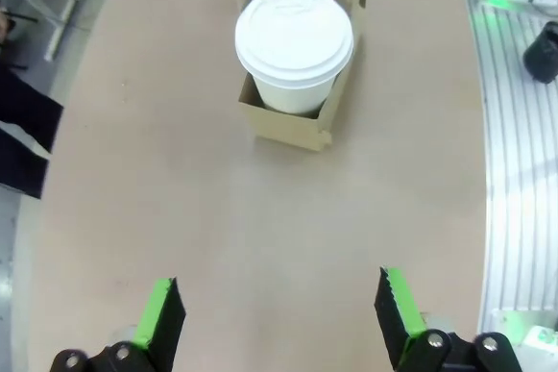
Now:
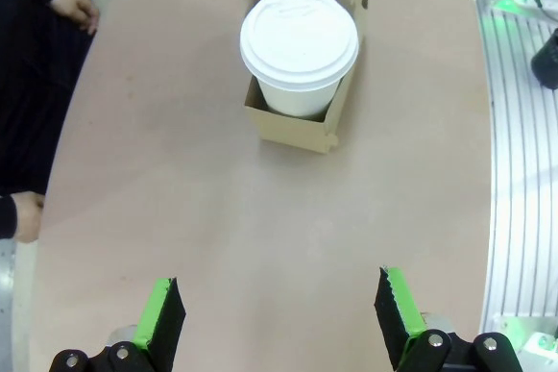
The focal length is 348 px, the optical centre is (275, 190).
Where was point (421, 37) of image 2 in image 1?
[413, 34]
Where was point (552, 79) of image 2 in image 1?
[545, 73]
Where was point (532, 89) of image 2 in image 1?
[525, 84]
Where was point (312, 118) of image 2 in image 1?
[306, 115]
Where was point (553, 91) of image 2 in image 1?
[546, 85]
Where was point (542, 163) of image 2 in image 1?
[537, 158]
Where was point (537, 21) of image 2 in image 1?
[528, 16]
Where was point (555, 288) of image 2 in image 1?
[554, 282]
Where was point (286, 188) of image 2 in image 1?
[282, 187]
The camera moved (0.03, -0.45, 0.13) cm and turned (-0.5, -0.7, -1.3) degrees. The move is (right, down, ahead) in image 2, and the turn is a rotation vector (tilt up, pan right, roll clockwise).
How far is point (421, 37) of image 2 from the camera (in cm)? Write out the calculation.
Same point in image 1: (413, 34)
Lens distortion: too large to triangulate
Depth ≈ 41.3 cm
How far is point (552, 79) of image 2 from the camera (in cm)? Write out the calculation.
Same point in image 1: (545, 73)
Lens distortion: too large to triangulate
Depth ≈ 49.5 cm
